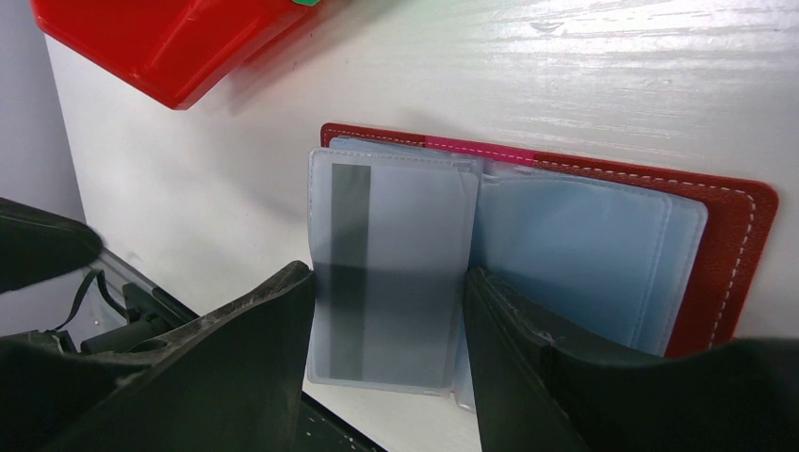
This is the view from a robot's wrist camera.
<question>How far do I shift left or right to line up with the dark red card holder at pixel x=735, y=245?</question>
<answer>Estimate: 9 cm to the right.</answer>
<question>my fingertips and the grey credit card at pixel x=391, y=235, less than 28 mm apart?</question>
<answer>yes</answer>
